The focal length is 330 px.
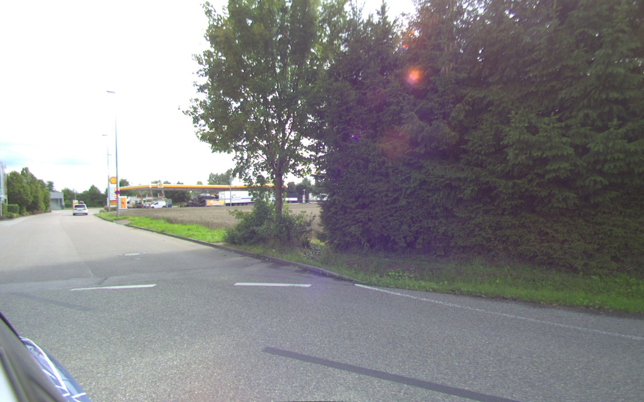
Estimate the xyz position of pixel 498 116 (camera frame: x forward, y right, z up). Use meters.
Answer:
(7.12, 3.86, 1.72)

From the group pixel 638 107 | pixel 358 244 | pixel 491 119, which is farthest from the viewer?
pixel 358 244

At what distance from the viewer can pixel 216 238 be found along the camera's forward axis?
1492 cm

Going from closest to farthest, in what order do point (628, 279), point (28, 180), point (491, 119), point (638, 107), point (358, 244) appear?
point (638, 107), point (628, 279), point (491, 119), point (358, 244), point (28, 180)

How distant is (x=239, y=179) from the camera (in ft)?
40.5

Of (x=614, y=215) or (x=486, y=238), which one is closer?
(x=614, y=215)

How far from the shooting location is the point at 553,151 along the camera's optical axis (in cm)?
593

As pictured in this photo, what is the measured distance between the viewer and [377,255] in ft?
29.0

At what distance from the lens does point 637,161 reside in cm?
569

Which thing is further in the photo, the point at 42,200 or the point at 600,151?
the point at 42,200

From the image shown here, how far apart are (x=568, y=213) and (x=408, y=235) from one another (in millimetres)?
3218

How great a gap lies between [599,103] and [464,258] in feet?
12.8

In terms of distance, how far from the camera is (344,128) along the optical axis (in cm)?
879

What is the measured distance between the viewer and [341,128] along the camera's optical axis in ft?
28.3

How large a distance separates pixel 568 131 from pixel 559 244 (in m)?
2.23

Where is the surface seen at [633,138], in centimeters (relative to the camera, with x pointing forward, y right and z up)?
(580, 549, 103)

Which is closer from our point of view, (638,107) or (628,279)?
(638,107)

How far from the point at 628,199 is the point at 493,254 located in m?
2.58

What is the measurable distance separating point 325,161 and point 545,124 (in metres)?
5.31

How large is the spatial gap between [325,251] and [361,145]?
3754 millimetres

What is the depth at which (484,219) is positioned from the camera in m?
7.37

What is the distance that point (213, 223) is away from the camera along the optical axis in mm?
18111

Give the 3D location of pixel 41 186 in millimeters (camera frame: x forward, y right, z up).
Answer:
(59893, -49296, 2358)
